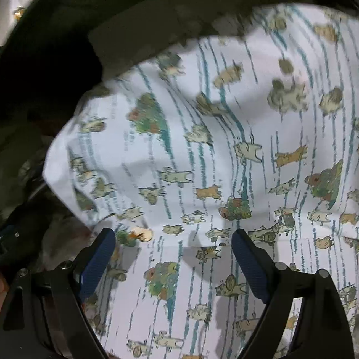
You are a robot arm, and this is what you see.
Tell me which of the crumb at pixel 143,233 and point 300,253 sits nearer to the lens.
point 300,253

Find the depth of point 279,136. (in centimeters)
roughly 15.0cm

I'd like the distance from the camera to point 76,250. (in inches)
roughly 15.4in

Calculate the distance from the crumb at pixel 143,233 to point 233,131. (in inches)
roughly 9.9in

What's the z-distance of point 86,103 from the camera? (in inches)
roughly 11.2in

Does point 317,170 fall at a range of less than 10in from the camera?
yes

